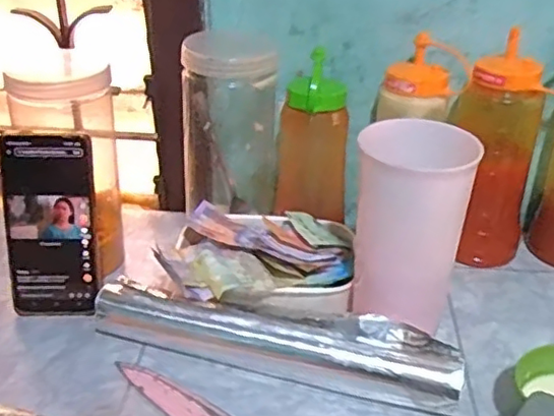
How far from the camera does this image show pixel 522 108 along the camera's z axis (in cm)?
61.1

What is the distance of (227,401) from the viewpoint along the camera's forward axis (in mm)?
502

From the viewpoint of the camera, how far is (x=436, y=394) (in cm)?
48.5

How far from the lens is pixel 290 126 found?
0.632 metres

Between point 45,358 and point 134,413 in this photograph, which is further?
point 45,358

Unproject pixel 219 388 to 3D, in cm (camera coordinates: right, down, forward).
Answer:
(-4.7, 14.3, 51.5)

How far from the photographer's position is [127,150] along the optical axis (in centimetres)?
80.5

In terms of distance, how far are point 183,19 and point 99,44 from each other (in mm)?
108

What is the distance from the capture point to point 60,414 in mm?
483

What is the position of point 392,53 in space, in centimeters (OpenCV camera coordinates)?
(11.5, -15.5, 63.3)

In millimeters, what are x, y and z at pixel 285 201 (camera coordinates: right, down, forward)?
(8, -7, 666)

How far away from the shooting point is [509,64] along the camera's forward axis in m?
0.593

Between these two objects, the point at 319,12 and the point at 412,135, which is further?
the point at 319,12

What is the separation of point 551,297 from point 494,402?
168 millimetres

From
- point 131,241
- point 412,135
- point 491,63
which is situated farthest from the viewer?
point 131,241

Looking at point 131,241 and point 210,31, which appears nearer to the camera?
point 210,31

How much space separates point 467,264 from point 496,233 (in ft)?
0.147

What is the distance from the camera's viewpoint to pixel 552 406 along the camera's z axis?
0.430 metres

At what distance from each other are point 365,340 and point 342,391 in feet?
0.145

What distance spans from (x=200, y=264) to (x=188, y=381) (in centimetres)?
9.8

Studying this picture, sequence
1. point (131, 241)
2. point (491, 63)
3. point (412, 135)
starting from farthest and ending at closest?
point (131, 241) → point (491, 63) → point (412, 135)

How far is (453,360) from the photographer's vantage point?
497 millimetres

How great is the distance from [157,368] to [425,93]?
0.345m
